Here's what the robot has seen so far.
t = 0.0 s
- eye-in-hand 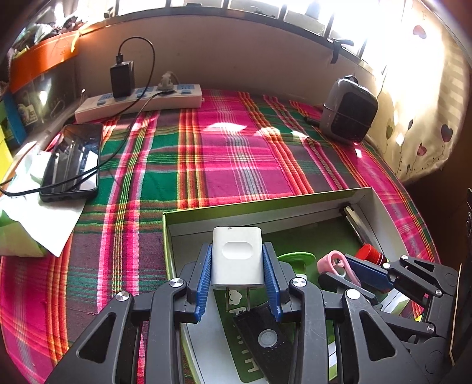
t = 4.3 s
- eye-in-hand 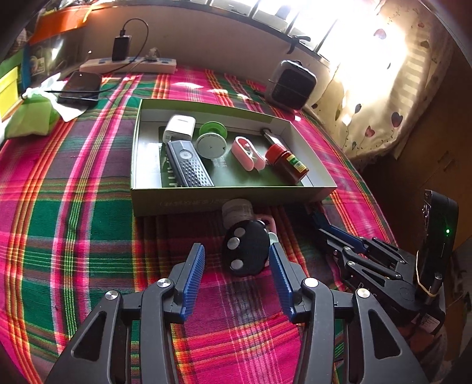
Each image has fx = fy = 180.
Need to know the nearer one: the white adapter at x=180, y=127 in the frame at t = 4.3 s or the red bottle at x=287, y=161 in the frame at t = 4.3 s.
white adapter
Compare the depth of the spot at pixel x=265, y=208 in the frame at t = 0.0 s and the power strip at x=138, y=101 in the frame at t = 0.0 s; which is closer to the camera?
spot at pixel x=265, y=208 in the frame at t = 0.0 s
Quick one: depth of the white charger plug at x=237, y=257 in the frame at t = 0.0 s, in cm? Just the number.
10.6
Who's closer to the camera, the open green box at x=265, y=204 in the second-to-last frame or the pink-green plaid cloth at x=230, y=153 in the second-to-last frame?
open green box
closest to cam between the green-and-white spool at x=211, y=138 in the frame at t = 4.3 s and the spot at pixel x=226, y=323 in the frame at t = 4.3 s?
spot at pixel x=226, y=323 in the frame at t = 4.3 s
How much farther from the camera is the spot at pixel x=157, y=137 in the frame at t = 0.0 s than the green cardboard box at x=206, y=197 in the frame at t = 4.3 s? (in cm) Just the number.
8.1
